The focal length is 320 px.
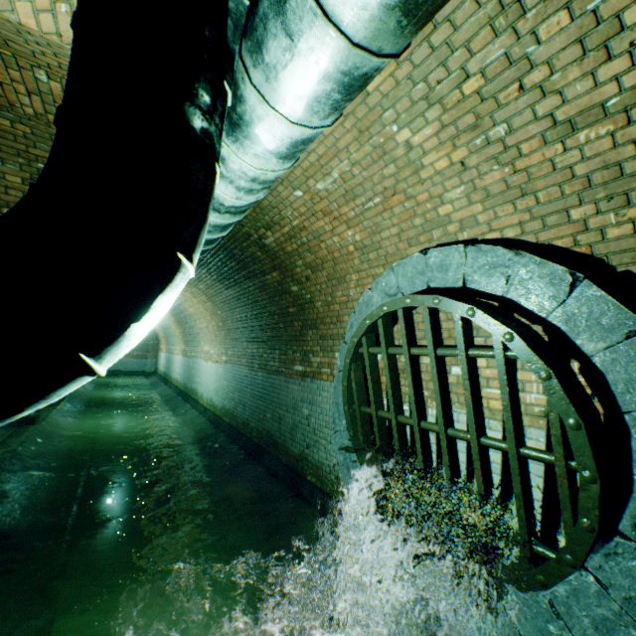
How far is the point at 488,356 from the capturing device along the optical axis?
2.45 m

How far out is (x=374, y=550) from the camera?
11.4 ft

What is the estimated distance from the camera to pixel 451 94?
7.38ft

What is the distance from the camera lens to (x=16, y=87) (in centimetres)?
280

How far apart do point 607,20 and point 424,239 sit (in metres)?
1.80

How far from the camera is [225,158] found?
6.74ft

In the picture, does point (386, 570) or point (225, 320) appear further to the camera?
point (225, 320)

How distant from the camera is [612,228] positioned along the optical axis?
2100 mm

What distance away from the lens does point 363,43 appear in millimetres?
1191

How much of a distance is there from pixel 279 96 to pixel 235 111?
36 cm

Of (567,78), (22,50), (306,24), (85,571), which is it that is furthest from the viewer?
(85,571)

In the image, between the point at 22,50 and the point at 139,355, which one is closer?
the point at 22,50

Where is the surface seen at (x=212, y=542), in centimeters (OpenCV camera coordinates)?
(-150, 317, 450)

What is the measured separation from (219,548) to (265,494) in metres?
1.32

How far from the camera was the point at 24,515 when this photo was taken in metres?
4.50

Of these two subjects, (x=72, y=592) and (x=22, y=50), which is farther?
(x=72, y=592)

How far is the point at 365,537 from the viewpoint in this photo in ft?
11.9

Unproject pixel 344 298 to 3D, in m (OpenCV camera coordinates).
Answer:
(0.38, -0.28, 4.65)

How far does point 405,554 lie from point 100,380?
24291mm

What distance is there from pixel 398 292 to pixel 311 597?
3387 millimetres

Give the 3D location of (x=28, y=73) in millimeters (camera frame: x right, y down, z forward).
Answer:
(-2402, -2031, 2637)

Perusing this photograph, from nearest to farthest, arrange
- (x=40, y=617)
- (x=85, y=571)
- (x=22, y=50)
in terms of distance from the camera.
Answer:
(x=22, y=50), (x=40, y=617), (x=85, y=571)

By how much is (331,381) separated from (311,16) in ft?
14.5
